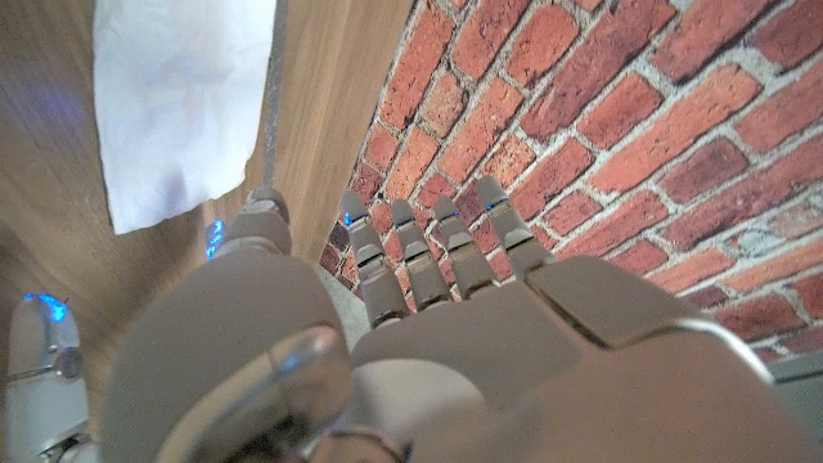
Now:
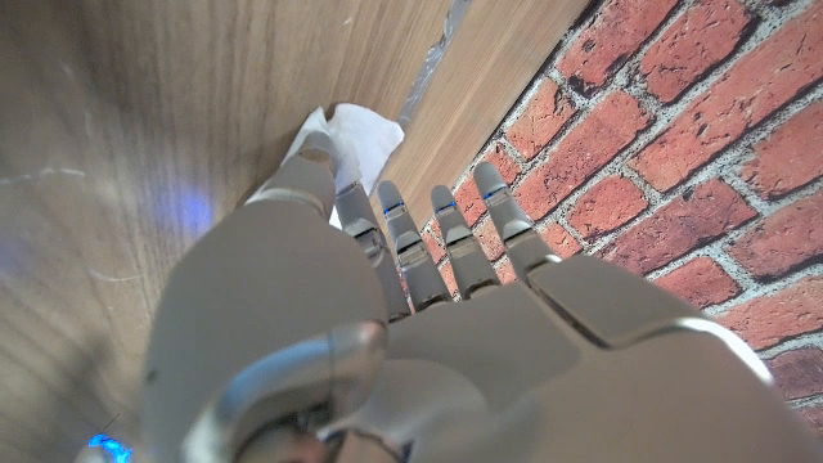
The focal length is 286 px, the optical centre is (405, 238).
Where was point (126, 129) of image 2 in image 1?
out of view
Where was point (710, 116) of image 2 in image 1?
out of view
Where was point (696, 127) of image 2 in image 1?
out of view
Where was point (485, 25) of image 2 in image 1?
out of view
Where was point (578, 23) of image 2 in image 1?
out of view
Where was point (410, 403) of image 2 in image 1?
moved
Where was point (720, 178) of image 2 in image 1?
out of view
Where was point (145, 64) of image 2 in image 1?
out of view
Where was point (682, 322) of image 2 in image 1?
on the gripper
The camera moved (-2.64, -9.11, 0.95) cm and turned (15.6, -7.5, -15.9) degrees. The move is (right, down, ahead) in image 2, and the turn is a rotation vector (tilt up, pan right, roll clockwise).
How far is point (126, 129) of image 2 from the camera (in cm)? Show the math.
Match in image 1: out of view, so can't triangulate
Depth ≈ 8.4 cm
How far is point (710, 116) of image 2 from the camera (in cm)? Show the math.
Match in image 1: out of view, so can't triangulate
Depth ≈ 30.3 cm
